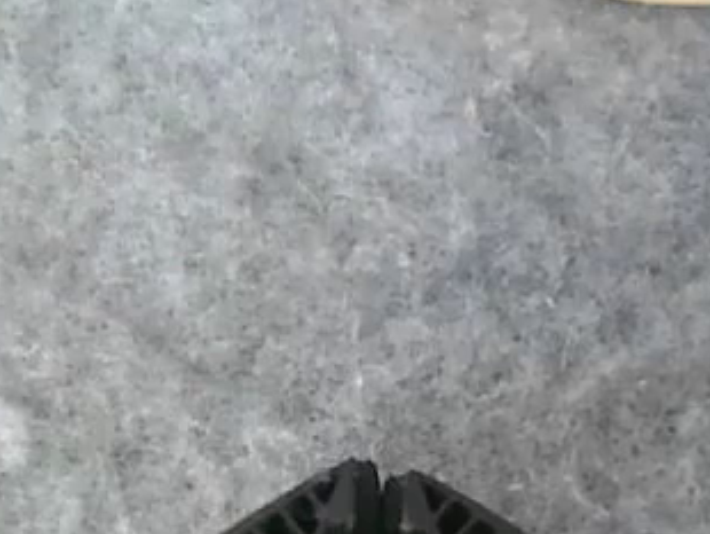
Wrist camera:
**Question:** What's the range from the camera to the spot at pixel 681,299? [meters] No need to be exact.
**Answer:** 0.15 m.

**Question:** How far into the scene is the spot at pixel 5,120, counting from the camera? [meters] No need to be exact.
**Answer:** 0.17 m.

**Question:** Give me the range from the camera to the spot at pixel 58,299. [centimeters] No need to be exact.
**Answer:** 16 cm.

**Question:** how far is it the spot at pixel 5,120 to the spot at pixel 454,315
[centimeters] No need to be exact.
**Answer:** 8 cm.

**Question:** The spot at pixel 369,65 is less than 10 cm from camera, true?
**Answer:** No.

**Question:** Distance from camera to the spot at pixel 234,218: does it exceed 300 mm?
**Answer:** No.

